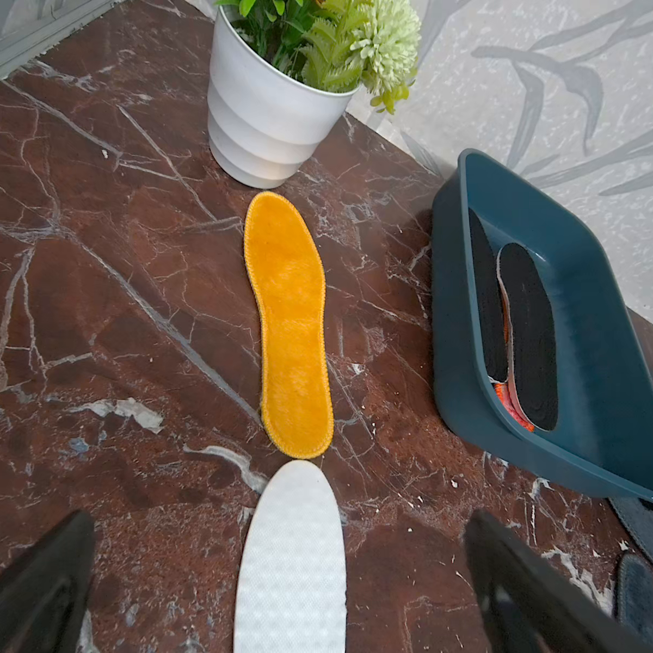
**Find the gripper displacement, left-right and up-down in the camera view, that aligns it with the flower pot at (x=272, y=116). In inches, please.**
Left by 0.3 inches / up by 3.7 inches

**Relative to the gripper, how far over to the left or right is the black foot-shaped insole at (x=490, y=302) in inches?**
Right by 8.8 inches

**Along the gripper's pointing direction, how far is the fingertip plane from the black foot-shaped insole at (x=490, y=302) in inches?**
11.8 inches

